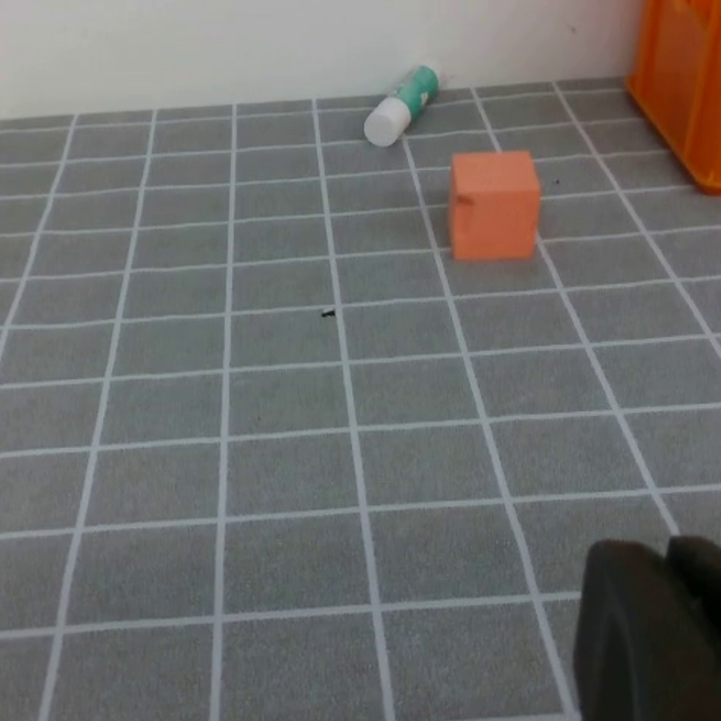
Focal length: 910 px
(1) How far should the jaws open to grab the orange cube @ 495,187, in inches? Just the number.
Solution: 1.6
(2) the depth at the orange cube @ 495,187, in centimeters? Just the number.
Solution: 41.3
